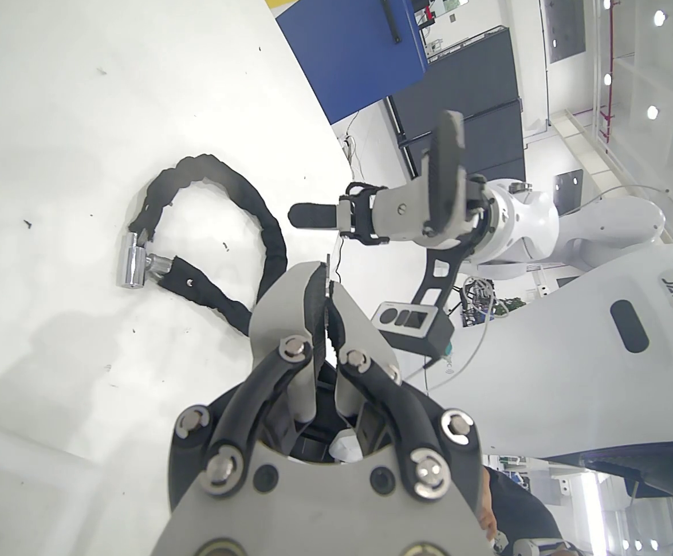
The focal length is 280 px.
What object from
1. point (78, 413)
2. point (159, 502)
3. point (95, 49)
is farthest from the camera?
point (95, 49)

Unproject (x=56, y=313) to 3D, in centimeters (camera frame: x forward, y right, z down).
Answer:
(18.5, -21.0, 2.6)

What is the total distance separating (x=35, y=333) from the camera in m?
0.17

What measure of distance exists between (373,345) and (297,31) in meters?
1.26

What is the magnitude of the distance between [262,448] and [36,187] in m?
0.27

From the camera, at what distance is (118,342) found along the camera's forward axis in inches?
8.58

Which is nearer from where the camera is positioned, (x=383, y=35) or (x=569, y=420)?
(x=569, y=420)

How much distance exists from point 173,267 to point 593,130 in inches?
330.34

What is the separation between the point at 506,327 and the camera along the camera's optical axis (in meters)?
0.43

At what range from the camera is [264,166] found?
437 millimetres

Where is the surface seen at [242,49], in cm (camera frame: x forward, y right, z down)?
(44.1, -15.6, -38.1)

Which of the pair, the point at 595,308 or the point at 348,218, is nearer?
the point at 348,218

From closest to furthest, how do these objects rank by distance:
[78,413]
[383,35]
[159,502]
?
1. [78,413]
2. [159,502]
3. [383,35]

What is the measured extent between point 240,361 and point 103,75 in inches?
12.99

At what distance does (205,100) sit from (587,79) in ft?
26.28

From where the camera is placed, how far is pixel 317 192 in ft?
1.89

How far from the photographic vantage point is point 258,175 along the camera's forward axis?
42.0cm

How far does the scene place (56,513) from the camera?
15.5 cm

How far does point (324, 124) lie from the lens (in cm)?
66.5

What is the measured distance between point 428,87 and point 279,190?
4.04 meters

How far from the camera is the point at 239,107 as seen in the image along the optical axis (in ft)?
1.34

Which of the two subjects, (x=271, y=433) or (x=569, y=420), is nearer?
(x=271, y=433)

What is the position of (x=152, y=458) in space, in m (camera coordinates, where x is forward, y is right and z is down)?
(0.220, -0.161, 0.158)
